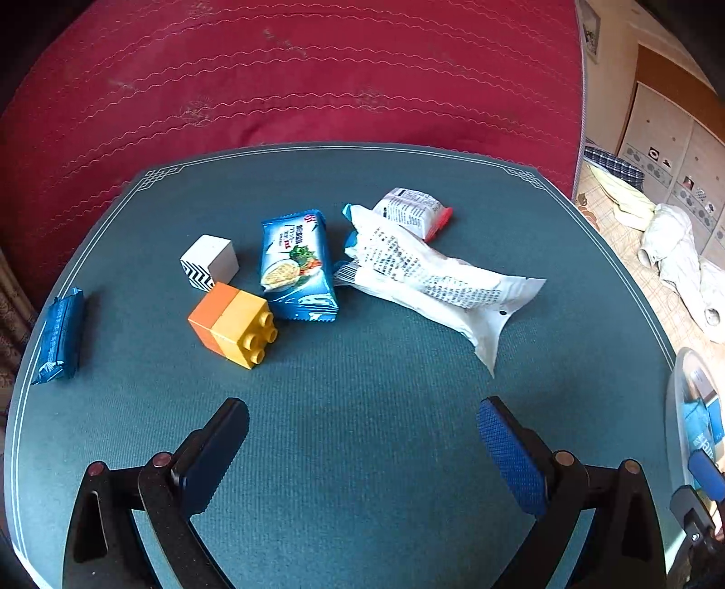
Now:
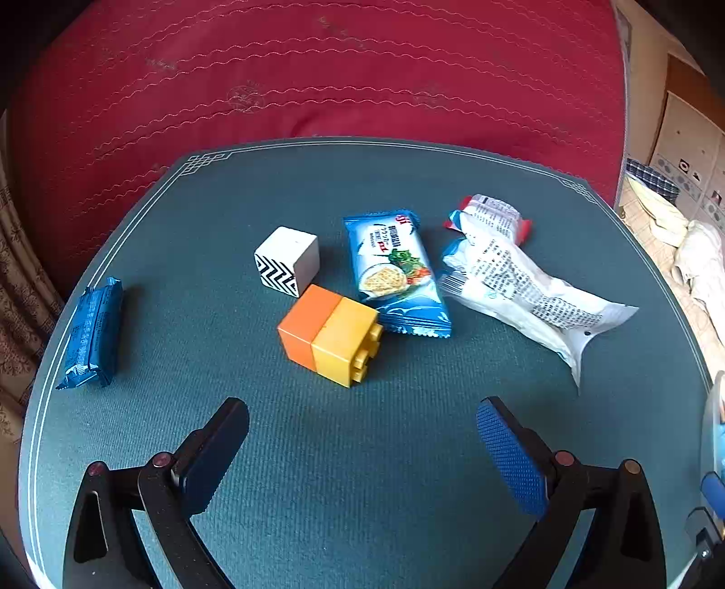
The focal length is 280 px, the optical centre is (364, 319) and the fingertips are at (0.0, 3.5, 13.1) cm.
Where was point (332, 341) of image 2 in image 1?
[226, 327]
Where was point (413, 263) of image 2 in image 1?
[307, 257]
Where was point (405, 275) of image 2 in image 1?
[299, 267]
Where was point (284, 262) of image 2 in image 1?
[201, 265]
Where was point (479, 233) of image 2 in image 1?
[367, 223]
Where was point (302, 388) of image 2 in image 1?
[215, 371]
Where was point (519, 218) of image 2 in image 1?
[437, 206]
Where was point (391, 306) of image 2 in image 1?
[287, 296]
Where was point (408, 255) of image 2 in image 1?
[306, 250]
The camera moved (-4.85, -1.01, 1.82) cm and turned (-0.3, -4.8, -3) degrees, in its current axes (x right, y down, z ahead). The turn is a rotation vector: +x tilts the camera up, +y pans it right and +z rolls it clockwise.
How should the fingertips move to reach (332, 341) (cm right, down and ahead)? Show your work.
Match in image 1: (226, 327)
Lens distortion: too large to triangulate
Depth ≈ 12.7 cm
Right of the camera = (x - centre x) × depth / focal length = (332 - 364) × 12.7 / 280 = -1.5 cm
Down from the camera = (y - centre y) × depth / focal length = (341 - 319) × 12.7 / 280 = 1.0 cm
Offset = (right, down, depth) - fingertips = (-1.5, 1.0, 12.7) - (0.0, 3.5, 13.1) = (-1.5, -2.5, -0.4) cm
Between the fingers? no
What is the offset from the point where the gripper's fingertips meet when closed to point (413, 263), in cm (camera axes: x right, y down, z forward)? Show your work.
Match in image 1: (307, 257)
Lens distortion: small
Without the rotation = (307, 257) rotated by (0.3, 4.8, 3) degrees = (334, 254)
Disparity in x = 334 - 413 = -79 px
Pixels from centre = 334 - 364 = -30 px
Depth = (focal length × move right - pixels from centre × move ahead) / disparity = (280 × (-4.85) - (-30) × 1.82) / (-79) = (-1358 - (-54.6)) / (-79) = -1303.4 / (-79) = 16.5 cm
Right of the camera = (x - centre x) × depth / focal length = (413 - 364) × 16.5 / 280 = 2.9 cm
Down from the camera = (y - centre y) × depth / focal length = (263 - 319) × 16.5 / 280 = -3.3 cm
Offset = (right, down, depth) - fingertips = (2.9, -3.3, 16.5) - (0.0, 3.5, 13.1) = (2.9, -6.8, 3.4) cm
Between the fingers? no
